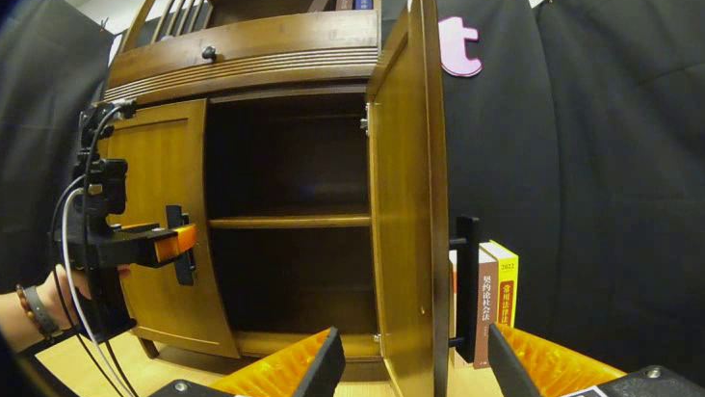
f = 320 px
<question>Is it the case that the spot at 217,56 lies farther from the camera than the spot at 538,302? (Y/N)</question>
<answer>N</answer>
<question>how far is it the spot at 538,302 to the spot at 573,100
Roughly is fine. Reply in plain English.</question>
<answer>I get 980 millimeters.</answer>
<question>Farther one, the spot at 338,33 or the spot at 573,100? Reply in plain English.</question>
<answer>The spot at 573,100 is farther.</answer>
